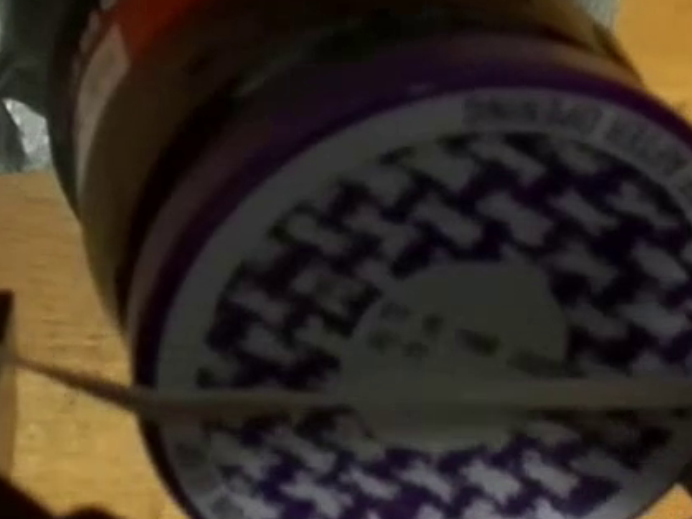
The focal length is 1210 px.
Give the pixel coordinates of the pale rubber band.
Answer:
(453, 396)

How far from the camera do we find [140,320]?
0.12m

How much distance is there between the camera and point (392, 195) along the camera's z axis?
11.8cm

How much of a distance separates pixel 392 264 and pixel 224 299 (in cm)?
1.7

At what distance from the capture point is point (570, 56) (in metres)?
0.12

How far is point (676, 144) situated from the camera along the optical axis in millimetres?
122

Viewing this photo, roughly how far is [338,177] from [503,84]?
17 millimetres

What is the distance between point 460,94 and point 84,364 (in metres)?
0.18

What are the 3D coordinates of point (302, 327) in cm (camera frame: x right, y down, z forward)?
(-0.5, 0.7, 12.3)

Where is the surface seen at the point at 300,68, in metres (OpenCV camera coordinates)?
(-0.005, -0.019, 0.123)

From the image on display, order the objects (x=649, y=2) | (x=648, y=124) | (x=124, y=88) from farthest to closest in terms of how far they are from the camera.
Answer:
(x=649, y=2) → (x=124, y=88) → (x=648, y=124)

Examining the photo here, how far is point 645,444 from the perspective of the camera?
0.14m

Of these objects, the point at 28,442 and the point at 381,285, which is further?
the point at 28,442

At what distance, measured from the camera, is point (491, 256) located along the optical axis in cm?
12.4

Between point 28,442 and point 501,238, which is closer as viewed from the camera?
point 501,238

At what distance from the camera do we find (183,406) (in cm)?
12.3

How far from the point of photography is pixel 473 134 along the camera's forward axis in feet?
0.38
